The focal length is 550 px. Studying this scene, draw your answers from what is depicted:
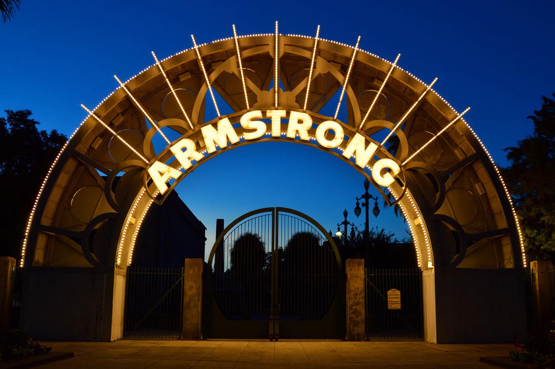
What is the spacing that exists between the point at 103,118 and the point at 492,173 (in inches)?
531

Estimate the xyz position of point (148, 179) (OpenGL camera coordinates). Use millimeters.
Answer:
(-4501, 170, -19125)

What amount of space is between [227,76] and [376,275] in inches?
354

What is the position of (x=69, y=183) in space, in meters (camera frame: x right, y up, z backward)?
(-7.35, 0.05, -19.30)

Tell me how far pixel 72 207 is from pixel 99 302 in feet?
11.9

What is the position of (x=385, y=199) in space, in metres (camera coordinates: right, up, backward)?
(3.58, -0.51, -18.14)

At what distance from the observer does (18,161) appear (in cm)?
3053

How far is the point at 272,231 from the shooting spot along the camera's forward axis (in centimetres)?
1981

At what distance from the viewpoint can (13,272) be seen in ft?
61.6

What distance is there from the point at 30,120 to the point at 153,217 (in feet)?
42.1

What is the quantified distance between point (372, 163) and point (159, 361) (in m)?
10.1

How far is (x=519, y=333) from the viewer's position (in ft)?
58.7

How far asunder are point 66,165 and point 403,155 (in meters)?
11.5

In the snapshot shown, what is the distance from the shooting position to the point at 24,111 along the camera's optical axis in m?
31.5

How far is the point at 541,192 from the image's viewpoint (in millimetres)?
24828

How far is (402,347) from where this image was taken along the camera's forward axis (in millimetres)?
17094

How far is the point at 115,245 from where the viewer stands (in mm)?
18281

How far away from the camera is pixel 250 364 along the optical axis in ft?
42.7
